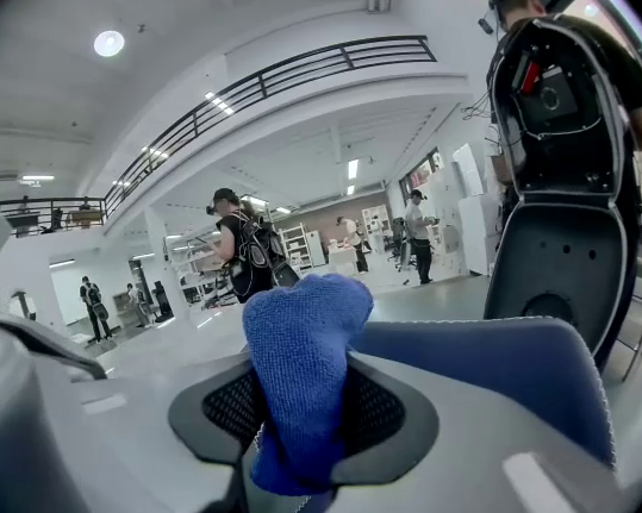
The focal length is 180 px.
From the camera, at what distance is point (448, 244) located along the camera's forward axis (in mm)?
2626

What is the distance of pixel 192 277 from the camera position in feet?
9.39

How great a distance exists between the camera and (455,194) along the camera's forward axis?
2.25m

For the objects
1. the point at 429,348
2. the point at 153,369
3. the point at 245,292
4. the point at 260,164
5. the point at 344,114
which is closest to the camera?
the point at 429,348

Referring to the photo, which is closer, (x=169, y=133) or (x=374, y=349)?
(x=374, y=349)

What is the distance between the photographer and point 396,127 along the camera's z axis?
292.4 centimetres

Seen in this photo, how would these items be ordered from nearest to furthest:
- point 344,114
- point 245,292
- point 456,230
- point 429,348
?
point 429,348
point 245,292
point 344,114
point 456,230

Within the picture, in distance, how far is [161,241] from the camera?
2.56 metres

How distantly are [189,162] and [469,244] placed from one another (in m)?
4.14

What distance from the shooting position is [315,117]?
187.9 centimetres

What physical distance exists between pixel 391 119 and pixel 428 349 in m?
3.66

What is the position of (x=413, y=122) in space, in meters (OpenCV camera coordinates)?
(1.726, -2.486, 2.760)

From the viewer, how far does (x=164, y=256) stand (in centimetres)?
256.9

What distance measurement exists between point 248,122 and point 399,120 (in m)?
2.51

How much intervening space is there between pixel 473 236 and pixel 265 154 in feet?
11.19

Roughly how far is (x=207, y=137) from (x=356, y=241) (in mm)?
3617

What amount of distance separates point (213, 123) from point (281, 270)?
275.2 centimetres

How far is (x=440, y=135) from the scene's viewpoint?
266.6cm

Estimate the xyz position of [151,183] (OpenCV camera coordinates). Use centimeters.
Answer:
(-280.5, -129.7, 221.7)

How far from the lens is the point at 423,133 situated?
305.2cm

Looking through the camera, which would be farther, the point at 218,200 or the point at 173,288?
the point at 173,288

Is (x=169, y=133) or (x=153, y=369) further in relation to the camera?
(x=169, y=133)

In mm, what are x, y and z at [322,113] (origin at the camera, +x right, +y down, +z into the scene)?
(38, -1692, 1851)
